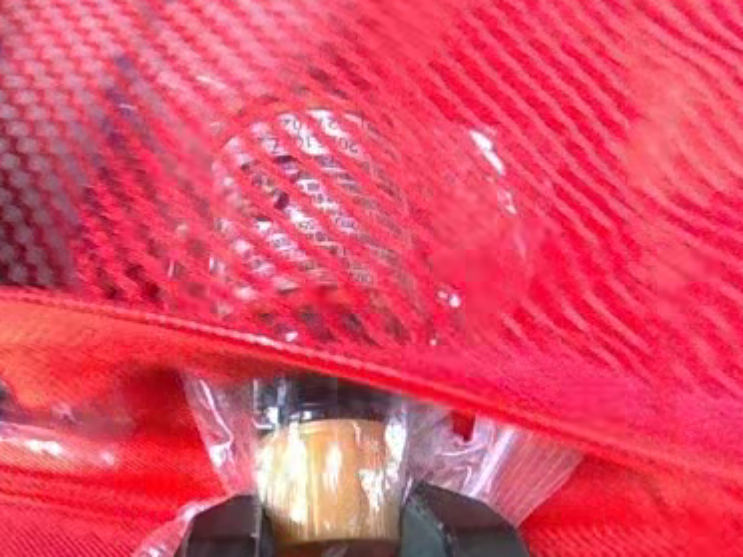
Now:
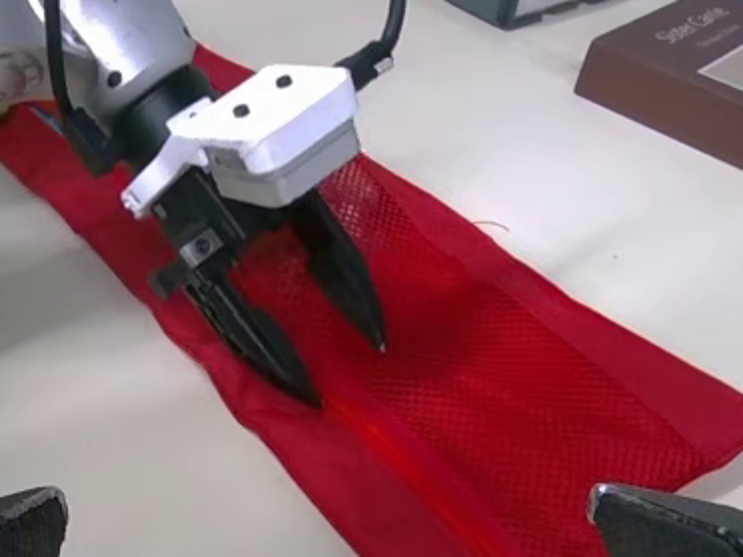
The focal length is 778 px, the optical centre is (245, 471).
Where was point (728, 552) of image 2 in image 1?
on the gripper
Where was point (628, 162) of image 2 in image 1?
out of view
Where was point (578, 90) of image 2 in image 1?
out of view
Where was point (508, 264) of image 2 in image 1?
out of view
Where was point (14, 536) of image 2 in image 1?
on the gripper
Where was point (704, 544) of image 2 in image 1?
on the gripper
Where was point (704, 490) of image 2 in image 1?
out of view
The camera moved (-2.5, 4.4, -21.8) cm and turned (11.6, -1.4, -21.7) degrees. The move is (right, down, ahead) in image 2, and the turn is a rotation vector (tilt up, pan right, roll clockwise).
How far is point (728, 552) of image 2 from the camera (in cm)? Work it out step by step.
Same point in image 1: it moves with the camera, so can't triangulate
Estimated depth ~ 7.4 cm
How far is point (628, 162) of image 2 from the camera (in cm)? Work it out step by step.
Same point in image 1: out of view, so can't triangulate
Estimated depth ~ 46.2 cm
